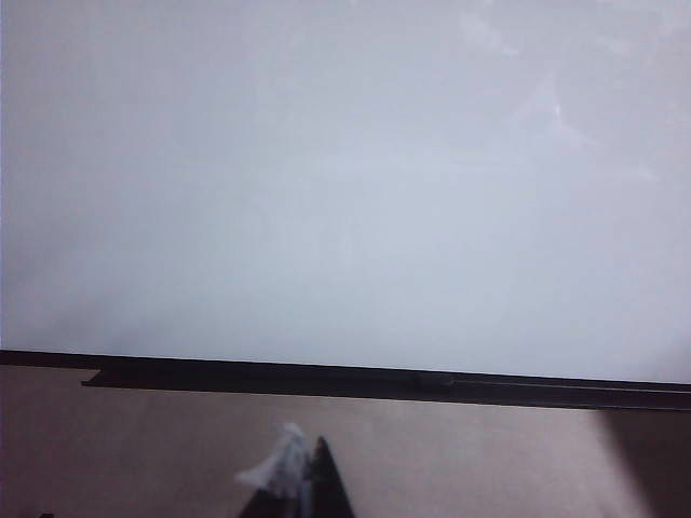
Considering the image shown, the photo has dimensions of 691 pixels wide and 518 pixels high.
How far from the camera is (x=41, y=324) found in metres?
0.463

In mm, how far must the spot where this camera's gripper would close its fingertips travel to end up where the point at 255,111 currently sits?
329

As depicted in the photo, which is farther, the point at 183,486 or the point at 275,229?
the point at 183,486

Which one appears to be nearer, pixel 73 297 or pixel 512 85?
pixel 512 85

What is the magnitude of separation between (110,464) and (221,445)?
0.452 feet

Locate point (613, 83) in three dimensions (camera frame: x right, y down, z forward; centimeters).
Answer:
(19.4, -13.2, 36.9)

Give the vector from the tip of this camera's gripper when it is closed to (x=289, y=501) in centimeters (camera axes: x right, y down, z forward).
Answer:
(-0.1, 0.1, -1.5)

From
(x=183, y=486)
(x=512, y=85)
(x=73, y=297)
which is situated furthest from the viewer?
(x=183, y=486)

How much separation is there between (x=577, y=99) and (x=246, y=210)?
0.902 ft

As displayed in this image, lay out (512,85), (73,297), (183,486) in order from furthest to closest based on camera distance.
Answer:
(183,486)
(73,297)
(512,85)

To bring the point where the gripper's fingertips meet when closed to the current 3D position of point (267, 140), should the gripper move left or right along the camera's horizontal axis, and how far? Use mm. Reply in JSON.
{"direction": "left", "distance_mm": 60}

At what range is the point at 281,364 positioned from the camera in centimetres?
47.9

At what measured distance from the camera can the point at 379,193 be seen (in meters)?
0.407

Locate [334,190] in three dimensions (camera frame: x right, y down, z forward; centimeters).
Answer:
(-1.7, -5.8, 40.5)

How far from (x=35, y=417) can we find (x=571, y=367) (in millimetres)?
644

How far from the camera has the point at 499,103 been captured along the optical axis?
0.375 metres

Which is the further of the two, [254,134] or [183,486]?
[183,486]

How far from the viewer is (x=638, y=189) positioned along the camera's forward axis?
40.6 centimetres

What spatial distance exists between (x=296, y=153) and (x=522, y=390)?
0.312 meters

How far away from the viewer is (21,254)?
1.433 feet

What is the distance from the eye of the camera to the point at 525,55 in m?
0.360

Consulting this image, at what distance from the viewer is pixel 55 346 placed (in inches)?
18.71

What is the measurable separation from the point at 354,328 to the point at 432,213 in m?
0.133

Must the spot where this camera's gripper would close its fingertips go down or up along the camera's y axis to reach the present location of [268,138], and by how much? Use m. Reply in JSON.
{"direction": "up", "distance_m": 0.134}

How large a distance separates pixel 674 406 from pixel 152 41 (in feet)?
1.880

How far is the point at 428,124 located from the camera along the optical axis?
38.2 cm

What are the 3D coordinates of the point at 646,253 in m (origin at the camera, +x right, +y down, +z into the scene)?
(0.255, -0.006, 0.432)
